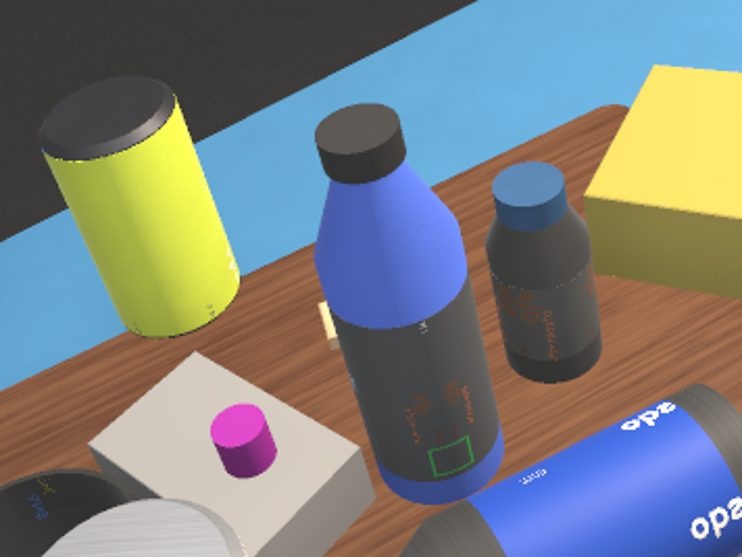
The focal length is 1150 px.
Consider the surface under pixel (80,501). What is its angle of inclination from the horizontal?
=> 86 deg
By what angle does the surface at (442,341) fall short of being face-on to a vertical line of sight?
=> 90 deg
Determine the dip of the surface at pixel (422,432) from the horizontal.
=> 90 deg
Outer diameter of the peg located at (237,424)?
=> 2 centimetres
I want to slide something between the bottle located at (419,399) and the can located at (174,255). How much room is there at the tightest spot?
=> 12 centimetres
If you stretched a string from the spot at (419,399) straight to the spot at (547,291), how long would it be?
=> 8 centimetres
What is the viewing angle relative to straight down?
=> 49 deg
